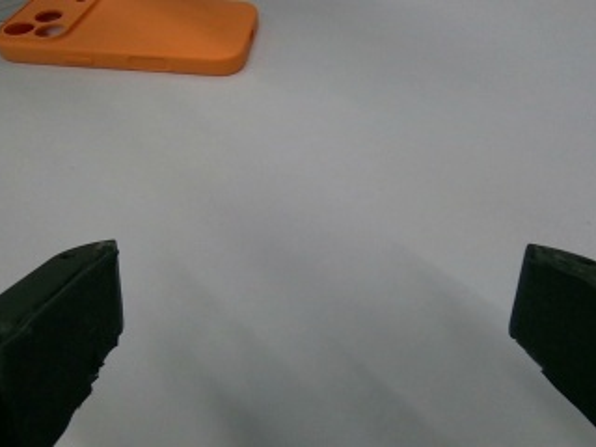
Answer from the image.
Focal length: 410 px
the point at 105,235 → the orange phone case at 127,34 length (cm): 14.0
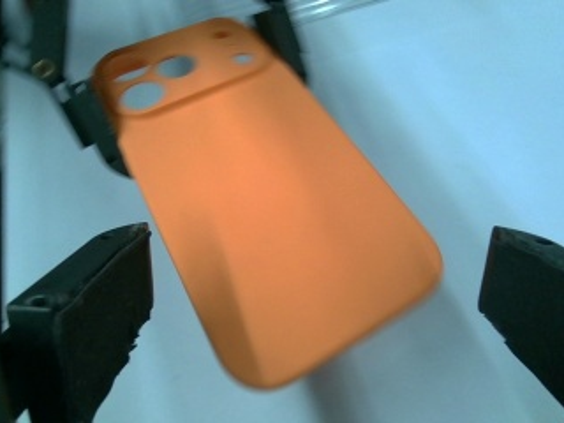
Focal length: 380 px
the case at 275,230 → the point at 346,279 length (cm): 2.6
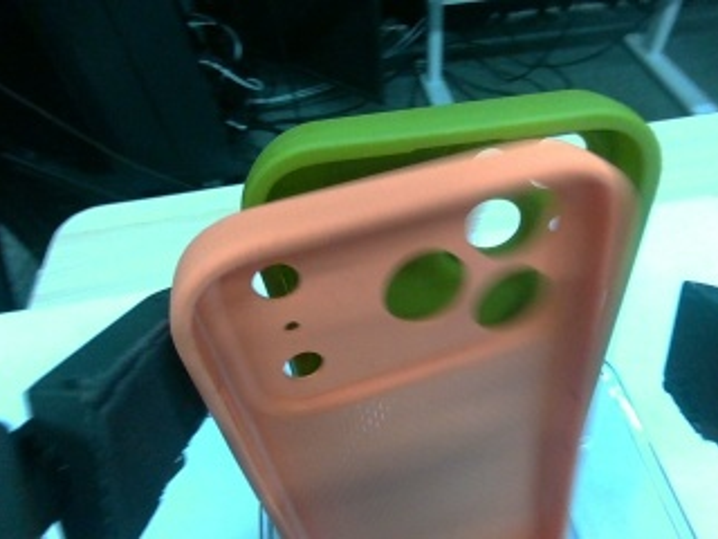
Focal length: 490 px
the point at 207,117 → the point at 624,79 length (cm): 130.6
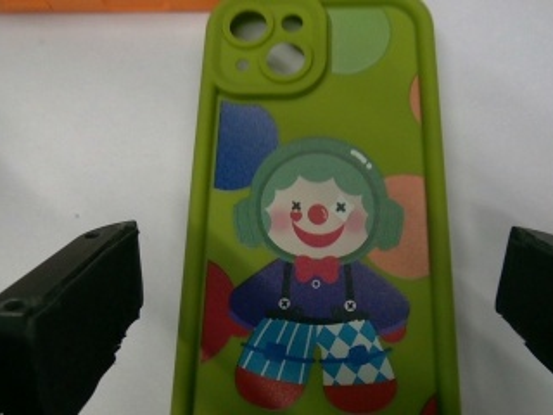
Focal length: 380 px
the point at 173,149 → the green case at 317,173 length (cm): 5.2
